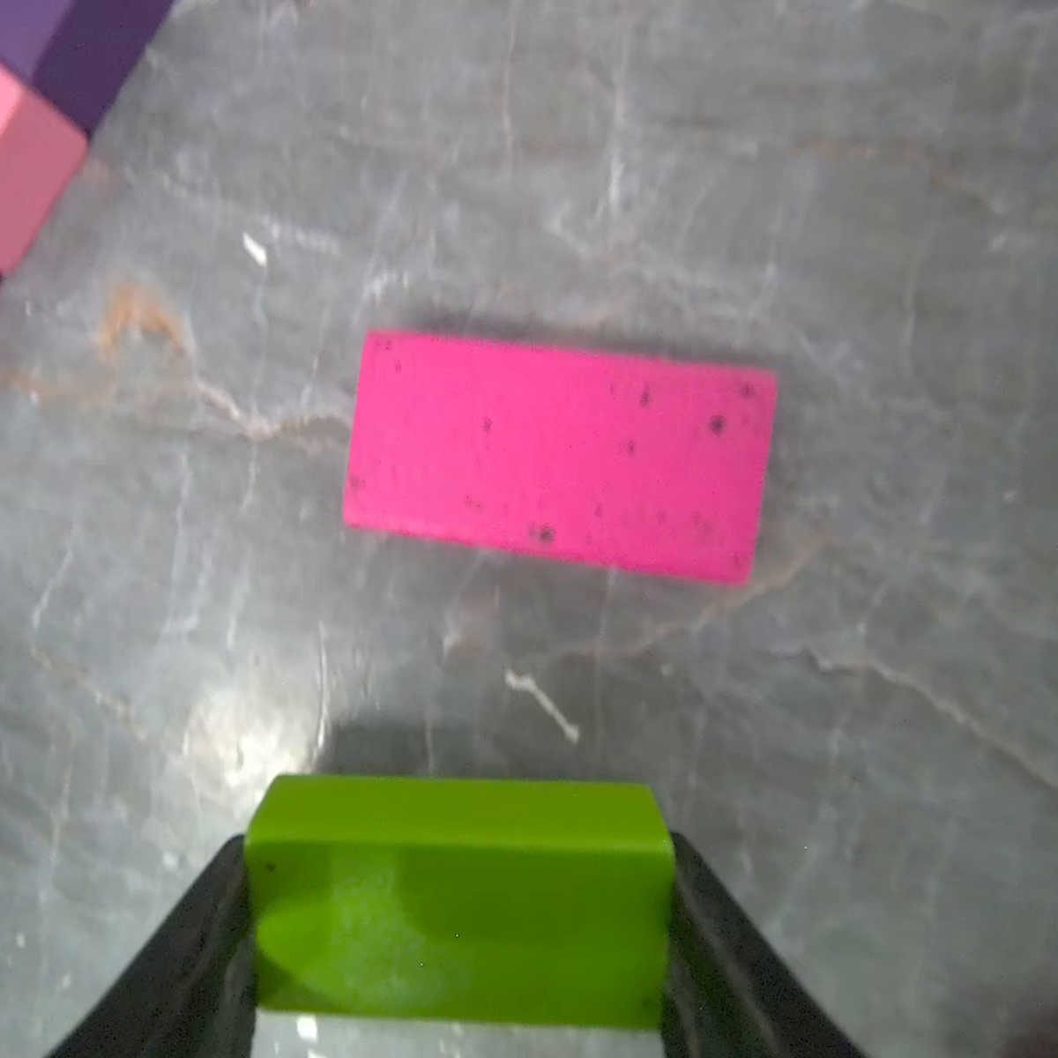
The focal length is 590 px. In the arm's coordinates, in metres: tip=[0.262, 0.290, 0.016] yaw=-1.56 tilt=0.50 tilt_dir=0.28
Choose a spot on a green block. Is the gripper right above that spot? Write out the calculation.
Green block: at (460, 897)
Going straight down, the gripper lands at: (458, 864)
Offset right in the image: about 0.002 m
Offset up in the image: about 0.001 m
Image right, in the arm's axes = (cos(yaw), sin(yaw)) = (cos(-1.56), sin(-1.56)) = (0.011, -1.000)
Image up, in the arm's axes = (-sin(yaw), cos(yaw)) = (1.000, 0.011)
Move = offset right * image right + offset up * image up = 0.002 * (0.011, -1.000) + 0.001 * (1.000, 0.011) = (0.001, -0.002) m
Target = tip + move = (0.262, 0.290) + (0.001, -0.002) = (0.263, 0.288) m
Length of the move = sqrt(0.001^2 + (-0.002)^2) = 0.002 m
Lined up (within 0.02 m)? 0.002 < 0.02, so yes
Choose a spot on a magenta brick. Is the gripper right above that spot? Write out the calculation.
Magenta brick: at (562, 457)
Going straight down, the gripper lands at: (458, 864)
Offset right in the image: about 0.017 m
Offset up in the image: about 0.060 m
Image right, in the arm's axes = (cos(yaw), sin(yaw)) = (cos(-1.56), sin(-1.56)) = (0.011, -1.000)
Image up, in the arm's axes = (-sin(yaw), cos(yaw)) = (1.000, 0.011)
Move = offset right * image right + offset up * image up = 0.017 * (0.011, -1.000) + 0.060 * (1.000, 0.011) = (0.060, -0.016) m
Target = tip + move = (0.262, 0.290) + (0.060, -0.016) = (0.322, 0.274) m
Length of the move = sqrt(0.060^2 + (-0.016)^2) = 0.062 m
Lined up (within 0.02 m)? 0.062 >= 0.02, so no
